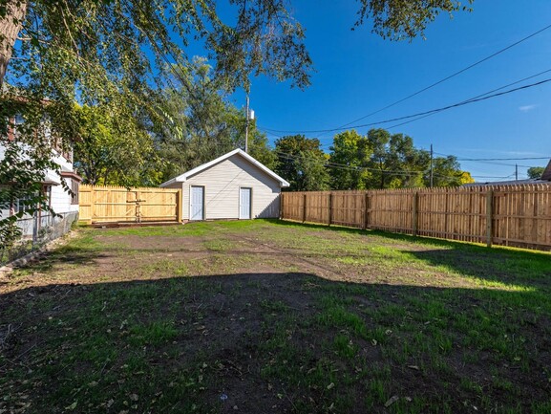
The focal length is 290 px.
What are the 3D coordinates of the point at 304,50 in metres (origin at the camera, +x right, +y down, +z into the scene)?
(0.48, -2.62, 4.89)

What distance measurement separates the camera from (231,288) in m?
4.52

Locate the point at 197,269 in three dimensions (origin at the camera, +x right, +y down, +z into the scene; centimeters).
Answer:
(-153, 122, 577)

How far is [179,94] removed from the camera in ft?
20.2

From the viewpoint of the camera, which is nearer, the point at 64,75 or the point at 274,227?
the point at 64,75

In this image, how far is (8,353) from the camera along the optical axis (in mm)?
2625

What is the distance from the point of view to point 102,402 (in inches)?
77.8

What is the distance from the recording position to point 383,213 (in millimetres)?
12811

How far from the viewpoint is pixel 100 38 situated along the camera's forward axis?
413 cm

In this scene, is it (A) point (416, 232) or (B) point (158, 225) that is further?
(B) point (158, 225)

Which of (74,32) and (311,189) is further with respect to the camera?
(311,189)

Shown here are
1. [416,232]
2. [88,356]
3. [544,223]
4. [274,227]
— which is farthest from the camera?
[274,227]

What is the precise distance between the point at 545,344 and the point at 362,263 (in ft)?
12.2

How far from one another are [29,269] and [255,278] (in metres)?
4.29

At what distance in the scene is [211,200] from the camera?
59.4 feet

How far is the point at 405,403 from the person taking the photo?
6.37ft

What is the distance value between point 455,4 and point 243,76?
130 inches

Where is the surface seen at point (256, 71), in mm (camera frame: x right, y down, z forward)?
(-329, -2367, 5113)

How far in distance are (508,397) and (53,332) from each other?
3986 millimetres

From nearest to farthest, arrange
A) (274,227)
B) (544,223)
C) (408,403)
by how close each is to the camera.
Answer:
(408,403) → (544,223) → (274,227)

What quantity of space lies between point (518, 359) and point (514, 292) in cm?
237

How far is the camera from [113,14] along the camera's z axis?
4.12m

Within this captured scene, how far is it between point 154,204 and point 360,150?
86.3 feet
